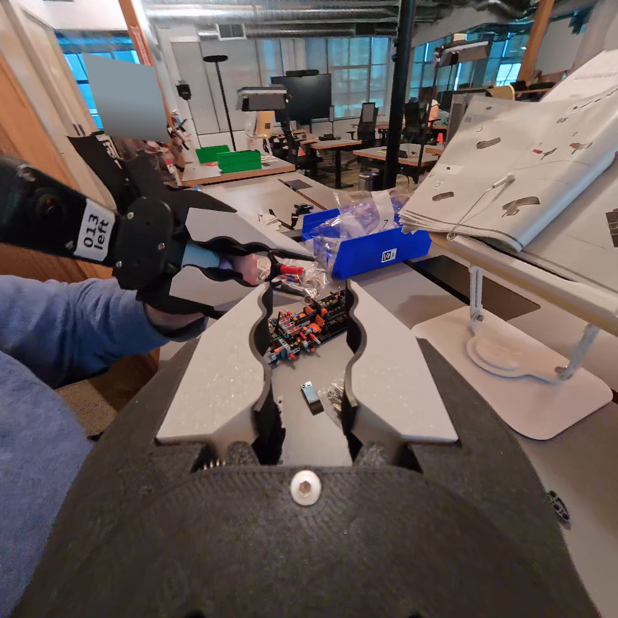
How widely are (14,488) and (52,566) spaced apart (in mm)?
279

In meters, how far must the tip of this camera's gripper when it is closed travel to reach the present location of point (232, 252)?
0.098

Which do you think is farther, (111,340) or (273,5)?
(273,5)

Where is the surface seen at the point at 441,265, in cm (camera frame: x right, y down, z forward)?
(32.7, -10.8, 64.1)

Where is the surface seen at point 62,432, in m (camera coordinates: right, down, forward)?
(-0.265, 0.133, 0.278)

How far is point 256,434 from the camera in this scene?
0.076 m

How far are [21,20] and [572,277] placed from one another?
5972 millimetres

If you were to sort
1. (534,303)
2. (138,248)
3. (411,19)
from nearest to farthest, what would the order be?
(138,248) → (534,303) → (411,19)

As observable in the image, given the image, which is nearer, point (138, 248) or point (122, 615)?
point (122, 615)

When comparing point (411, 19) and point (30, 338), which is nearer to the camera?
point (30, 338)

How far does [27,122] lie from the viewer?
500 mm

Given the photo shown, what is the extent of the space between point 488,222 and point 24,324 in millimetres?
575

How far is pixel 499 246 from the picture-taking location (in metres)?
0.316

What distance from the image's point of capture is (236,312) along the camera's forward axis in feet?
0.345

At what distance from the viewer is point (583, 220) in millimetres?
263

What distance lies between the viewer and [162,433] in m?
0.062

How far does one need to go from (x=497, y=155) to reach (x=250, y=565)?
0.490 m

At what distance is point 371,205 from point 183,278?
1.616ft

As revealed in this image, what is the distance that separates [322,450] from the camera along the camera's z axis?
12.45 inches

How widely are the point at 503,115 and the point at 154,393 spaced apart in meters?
0.538

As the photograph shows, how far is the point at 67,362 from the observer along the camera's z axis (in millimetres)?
364

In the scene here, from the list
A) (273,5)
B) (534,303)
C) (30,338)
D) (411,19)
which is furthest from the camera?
(273,5)

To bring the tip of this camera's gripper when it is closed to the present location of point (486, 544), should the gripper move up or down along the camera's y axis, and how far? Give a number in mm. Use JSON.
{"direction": "down", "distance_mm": 54}

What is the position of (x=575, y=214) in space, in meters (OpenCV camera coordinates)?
(0.276, -0.098, 0.269)

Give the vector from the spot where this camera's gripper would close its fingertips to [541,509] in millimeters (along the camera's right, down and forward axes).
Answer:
(45, 54, -102)

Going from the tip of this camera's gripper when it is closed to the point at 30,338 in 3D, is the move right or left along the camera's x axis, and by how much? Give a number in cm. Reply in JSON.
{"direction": "left", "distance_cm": 34.3}

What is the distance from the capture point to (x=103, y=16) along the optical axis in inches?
162.33
